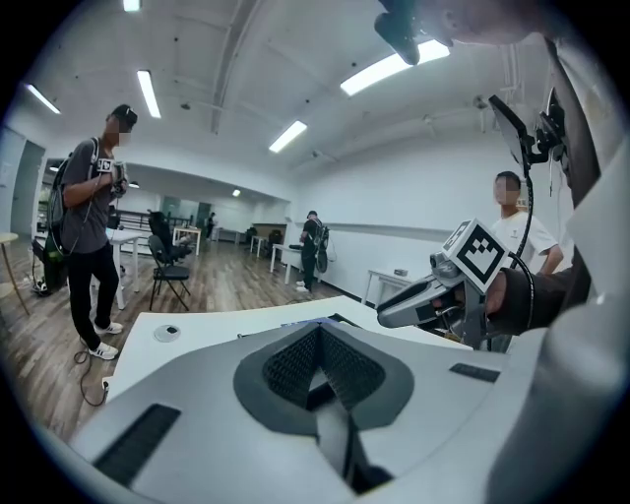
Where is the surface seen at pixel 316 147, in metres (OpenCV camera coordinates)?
(-0.032, -2.476, 3.167)

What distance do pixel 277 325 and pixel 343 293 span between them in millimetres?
2833

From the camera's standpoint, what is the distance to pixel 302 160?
12.605 ft

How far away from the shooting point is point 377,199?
252.9cm

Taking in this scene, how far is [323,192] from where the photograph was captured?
3.65m

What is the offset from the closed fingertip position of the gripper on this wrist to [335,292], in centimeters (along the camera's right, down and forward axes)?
(35.0, 83.0, 288.6)

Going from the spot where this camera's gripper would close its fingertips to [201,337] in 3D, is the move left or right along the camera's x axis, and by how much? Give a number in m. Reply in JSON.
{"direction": "left", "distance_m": 0.269}

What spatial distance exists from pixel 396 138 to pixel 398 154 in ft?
1.08

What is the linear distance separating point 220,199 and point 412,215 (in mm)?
6107

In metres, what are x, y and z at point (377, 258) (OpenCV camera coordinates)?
(1.066, 0.149, 2.558)

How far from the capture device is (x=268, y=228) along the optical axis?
5.70 m

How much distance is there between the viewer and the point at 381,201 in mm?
2468

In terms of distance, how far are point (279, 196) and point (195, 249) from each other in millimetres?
3287

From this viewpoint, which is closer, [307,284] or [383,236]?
[383,236]

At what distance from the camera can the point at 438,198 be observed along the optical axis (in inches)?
68.43

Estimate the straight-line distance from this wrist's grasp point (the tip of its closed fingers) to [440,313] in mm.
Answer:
157

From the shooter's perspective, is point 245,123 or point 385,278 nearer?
point 385,278

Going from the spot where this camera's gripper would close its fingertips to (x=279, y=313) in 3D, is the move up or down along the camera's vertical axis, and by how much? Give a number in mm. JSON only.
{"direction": "down", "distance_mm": 153}

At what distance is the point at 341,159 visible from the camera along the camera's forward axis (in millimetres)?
3240

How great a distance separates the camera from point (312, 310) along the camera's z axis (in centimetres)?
52.5

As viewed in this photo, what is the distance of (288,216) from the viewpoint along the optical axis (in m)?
4.64

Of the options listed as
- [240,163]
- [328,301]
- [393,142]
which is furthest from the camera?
[240,163]

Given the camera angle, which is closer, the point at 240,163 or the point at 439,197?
the point at 439,197

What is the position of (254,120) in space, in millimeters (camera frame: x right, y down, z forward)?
(-1390, -2850, 2514)

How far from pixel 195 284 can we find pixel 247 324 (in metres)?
2.36

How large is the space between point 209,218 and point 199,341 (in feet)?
20.84

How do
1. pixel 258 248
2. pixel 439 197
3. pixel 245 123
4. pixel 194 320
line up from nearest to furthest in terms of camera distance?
pixel 194 320
pixel 439 197
pixel 245 123
pixel 258 248
